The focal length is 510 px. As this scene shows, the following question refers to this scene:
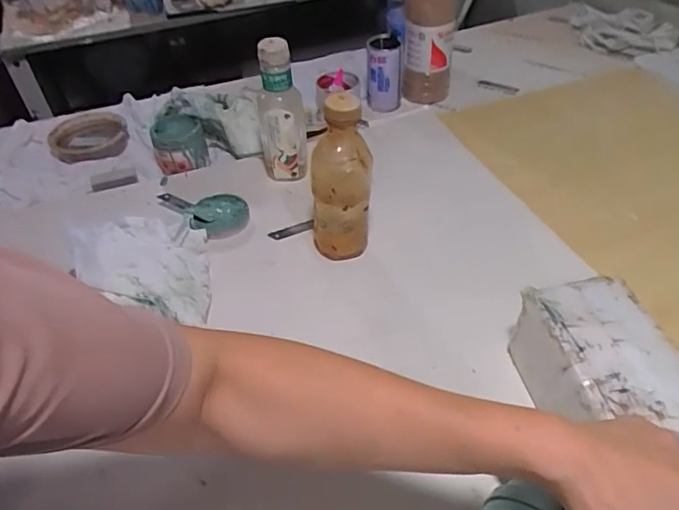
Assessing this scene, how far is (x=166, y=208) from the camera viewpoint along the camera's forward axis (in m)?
0.747

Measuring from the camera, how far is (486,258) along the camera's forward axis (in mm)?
650

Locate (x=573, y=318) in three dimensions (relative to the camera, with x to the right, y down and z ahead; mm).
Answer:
(212, 57, 464)

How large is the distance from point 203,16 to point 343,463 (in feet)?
4.578

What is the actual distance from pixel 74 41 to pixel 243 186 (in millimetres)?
809

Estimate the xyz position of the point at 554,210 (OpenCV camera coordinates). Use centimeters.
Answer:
(31.0, -6.4, 74.3)

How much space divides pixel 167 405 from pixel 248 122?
2.072ft

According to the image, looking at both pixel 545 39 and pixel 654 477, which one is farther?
pixel 545 39

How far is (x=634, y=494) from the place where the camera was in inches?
10.67

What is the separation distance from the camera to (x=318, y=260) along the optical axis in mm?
686

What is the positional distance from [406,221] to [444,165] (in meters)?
0.123

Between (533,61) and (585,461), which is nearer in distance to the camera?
(585,461)

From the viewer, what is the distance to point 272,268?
68.0 centimetres

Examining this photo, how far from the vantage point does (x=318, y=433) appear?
1.002 feet

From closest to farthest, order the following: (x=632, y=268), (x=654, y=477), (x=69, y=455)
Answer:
(x=654, y=477)
(x=69, y=455)
(x=632, y=268)

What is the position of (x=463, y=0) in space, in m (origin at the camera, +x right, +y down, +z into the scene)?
(0.403, -0.828, 1.679)

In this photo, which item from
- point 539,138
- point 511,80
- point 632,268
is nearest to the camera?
point 632,268

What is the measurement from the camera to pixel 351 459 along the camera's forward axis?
1.017ft

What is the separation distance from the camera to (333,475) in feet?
1.533

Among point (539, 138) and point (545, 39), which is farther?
point (545, 39)

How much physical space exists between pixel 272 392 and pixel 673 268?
0.581 m

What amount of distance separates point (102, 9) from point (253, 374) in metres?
1.404

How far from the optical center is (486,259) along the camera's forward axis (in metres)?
0.648
